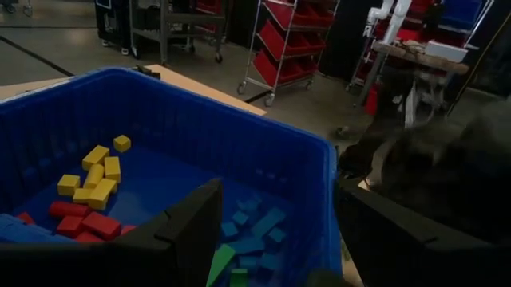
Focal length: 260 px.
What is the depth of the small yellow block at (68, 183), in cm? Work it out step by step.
True span ≈ 4.1 cm
Edges: (68, 174), (68, 194)
Span in the image = 194 − 174 = 20 px
Depth = focal length × true span / span in the image = 260 × 4.1 / 20 = 53.3 cm
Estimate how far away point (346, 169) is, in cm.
68.0
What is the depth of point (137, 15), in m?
3.28
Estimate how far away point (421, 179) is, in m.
0.21
